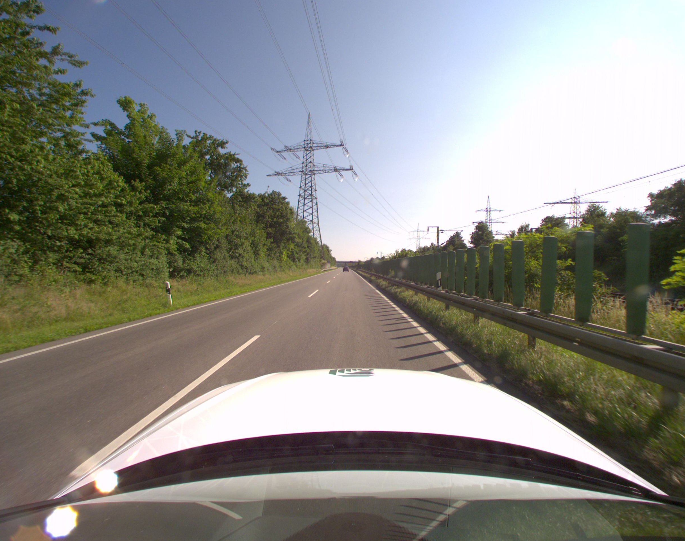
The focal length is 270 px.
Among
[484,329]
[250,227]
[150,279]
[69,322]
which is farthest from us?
[250,227]

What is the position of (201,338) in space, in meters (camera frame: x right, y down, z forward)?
(-3.02, 1.45, 5.99)

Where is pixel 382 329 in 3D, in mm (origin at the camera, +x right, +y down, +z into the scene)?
(958, 1387, 6535)

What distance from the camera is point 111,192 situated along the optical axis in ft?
38.0

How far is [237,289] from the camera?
18753mm

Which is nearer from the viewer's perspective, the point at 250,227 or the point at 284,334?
the point at 284,334

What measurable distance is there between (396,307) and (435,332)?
3.92m

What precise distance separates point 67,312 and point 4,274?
2006 millimetres

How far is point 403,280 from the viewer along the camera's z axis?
14709mm

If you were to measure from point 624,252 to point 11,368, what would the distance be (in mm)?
8599

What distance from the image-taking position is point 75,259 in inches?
445

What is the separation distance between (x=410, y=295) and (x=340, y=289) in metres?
6.17

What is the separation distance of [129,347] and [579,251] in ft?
25.5

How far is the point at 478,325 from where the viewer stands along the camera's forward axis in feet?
20.1

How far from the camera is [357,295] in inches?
569

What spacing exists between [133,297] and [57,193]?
459cm

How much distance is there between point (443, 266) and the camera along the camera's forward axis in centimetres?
895

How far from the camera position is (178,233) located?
1638 centimetres

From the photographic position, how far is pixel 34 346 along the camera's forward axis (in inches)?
225

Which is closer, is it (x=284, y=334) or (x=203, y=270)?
(x=284, y=334)

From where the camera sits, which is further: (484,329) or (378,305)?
(378,305)

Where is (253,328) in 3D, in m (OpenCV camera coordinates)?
(-2.23, 1.43, 6.99)

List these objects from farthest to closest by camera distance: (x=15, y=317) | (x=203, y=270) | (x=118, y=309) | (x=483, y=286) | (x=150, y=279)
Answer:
(x=203, y=270) → (x=150, y=279) → (x=118, y=309) → (x=15, y=317) → (x=483, y=286)
